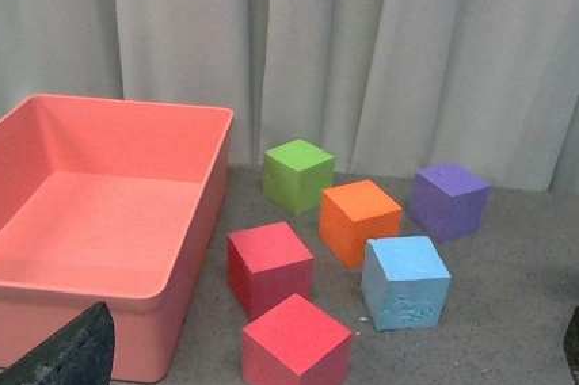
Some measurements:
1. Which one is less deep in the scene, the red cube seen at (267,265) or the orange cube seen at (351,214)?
the red cube
